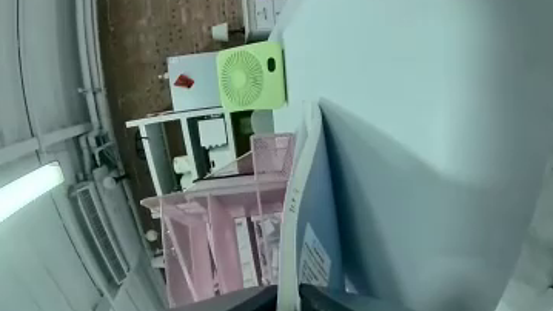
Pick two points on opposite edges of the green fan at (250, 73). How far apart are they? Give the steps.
Real span ~ 13.4 cm
Edges: (248, 44), (254, 110)
Span in pixels = sqrt((254 - 248)**2 + (110 - 44)**2) = 66 px
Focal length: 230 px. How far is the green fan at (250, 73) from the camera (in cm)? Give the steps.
Distance from the camera = focal length * real span / span in pixels = 230 * 13.4 / 66 = 46.7 cm
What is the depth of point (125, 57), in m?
2.235
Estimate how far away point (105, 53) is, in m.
2.149
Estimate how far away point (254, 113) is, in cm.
210.6
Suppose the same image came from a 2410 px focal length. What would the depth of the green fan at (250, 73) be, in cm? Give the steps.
Distance from the camera = focal length * real span / span in pixels = 2410 * 13.4 / 66 = 489.3 cm
